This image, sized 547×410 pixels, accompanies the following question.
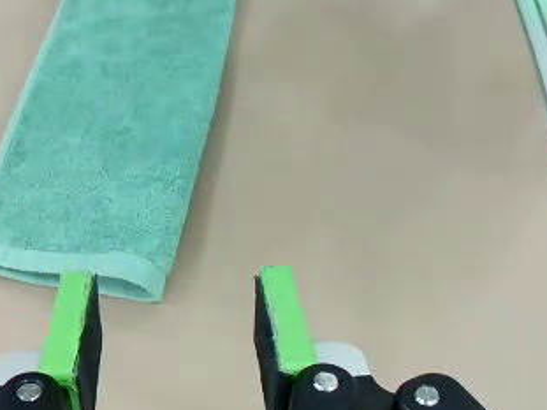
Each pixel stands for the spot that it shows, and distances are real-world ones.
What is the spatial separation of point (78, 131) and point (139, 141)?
2.10 inches

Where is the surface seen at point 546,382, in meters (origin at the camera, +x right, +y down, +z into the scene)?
(0.183, 0.120, 0.390)

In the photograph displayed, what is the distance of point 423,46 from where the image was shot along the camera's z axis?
52.9cm

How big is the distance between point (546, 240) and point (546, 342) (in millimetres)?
77

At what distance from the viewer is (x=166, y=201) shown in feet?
1.51

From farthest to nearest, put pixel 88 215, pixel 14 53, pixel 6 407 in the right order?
1. pixel 14 53
2. pixel 88 215
3. pixel 6 407

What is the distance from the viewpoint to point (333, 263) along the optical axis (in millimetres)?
436

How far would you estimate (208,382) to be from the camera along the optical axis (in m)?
0.40

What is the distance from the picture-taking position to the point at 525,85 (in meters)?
0.51

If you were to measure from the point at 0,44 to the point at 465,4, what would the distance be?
43.5 cm

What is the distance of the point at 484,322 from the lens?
41.3 cm

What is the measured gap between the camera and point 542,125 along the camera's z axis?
0.49m

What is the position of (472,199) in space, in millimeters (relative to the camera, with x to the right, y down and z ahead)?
(147, -2, 457)

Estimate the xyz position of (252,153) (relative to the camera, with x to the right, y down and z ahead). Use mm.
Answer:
(-16, -38, 479)

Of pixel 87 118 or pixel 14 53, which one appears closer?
pixel 87 118

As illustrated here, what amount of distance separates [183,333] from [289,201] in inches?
4.75

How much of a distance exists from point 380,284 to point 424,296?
3.1 centimetres

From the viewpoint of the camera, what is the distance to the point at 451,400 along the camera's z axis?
103mm

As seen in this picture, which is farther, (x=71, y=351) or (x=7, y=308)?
(x=7, y=308)

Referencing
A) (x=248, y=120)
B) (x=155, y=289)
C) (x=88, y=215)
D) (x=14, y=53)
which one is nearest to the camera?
(x=155, y=289)

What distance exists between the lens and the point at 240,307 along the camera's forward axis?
42.1 centimetres

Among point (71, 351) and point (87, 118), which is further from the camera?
point (87, 118)

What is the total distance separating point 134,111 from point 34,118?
8.6 cm
